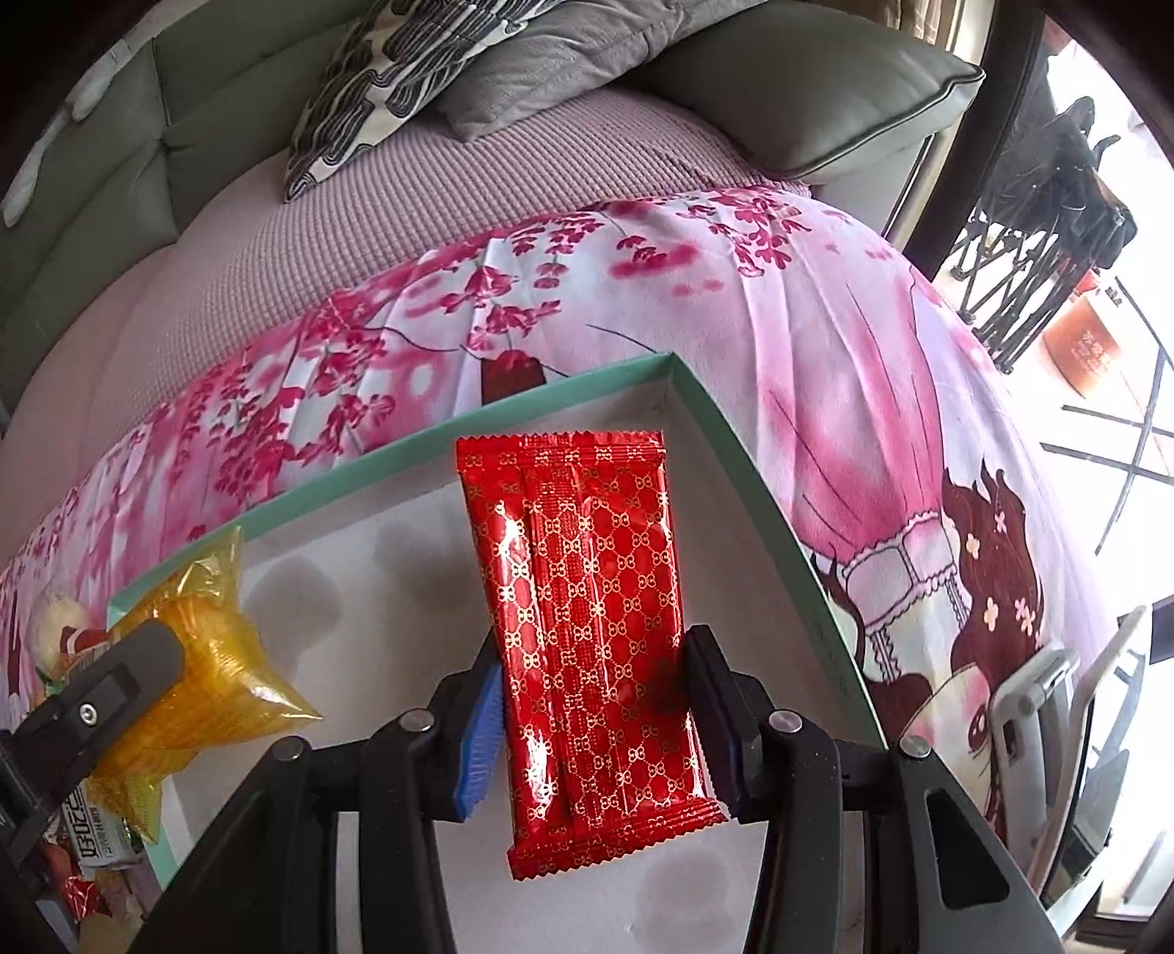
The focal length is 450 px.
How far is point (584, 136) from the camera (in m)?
0.261
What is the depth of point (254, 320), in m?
0.221
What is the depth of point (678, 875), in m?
0.109
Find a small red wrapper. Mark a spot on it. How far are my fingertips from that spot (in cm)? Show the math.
Where the fingertips would meet: at (598, 641), depth ≈ 12.9 cm
Small red wrapper: at (572, 531), depth ≈ 10.4 cm
Ahead = object depth − fingertip depth = 10.4 − 12.9 = -2.5 cm
Right of the fingertips ≈ -0.6 cm
Down from the fingertips ≈ -3.3 cm
Distance = √(ahead² + right² + down²) = √((-2.5)² + (-0.6)² + (-3.3)²) = 4.2 cm
